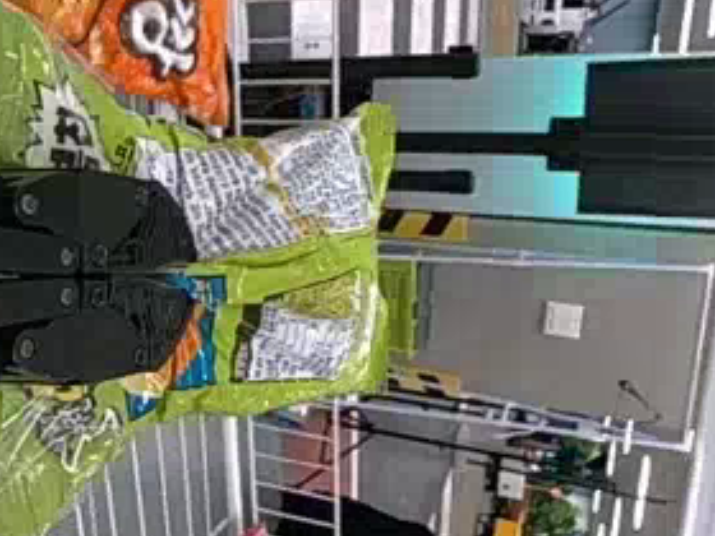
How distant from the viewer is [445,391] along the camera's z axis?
85.62 inches

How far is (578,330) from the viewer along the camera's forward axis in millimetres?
1947

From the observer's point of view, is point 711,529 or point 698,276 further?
point 698,276

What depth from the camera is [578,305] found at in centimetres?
193.7

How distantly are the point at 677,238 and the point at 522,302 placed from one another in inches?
22.19

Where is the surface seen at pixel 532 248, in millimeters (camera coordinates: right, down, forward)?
(640, -71, 1999)

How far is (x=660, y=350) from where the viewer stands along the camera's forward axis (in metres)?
1.834

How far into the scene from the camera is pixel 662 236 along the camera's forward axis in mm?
1837

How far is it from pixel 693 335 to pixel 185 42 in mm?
1947

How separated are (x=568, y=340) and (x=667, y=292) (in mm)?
369

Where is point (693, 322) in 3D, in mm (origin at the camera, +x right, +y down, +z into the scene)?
(1118, 182, 1782)

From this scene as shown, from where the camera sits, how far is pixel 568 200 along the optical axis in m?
1.931

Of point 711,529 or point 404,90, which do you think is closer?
point 711,529

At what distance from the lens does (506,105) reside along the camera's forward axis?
2.011 metres

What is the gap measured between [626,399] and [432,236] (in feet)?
2.957

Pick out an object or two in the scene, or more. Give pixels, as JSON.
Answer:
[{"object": "green snack bag", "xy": [274, 261]}]

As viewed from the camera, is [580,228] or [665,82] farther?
[580,228]

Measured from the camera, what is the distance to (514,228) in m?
2.020
